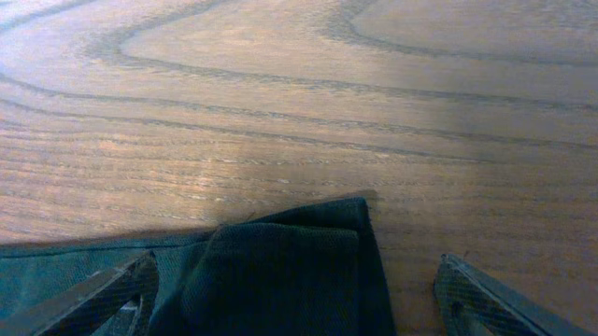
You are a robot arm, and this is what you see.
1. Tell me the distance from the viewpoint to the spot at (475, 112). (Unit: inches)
4.6 in
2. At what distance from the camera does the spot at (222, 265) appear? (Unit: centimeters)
10.6 cm
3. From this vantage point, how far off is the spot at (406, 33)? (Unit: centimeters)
13.8 cm
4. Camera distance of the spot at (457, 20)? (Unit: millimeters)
135 mm
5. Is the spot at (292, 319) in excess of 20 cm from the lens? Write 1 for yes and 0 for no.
0
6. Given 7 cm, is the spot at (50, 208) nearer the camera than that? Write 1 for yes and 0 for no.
0
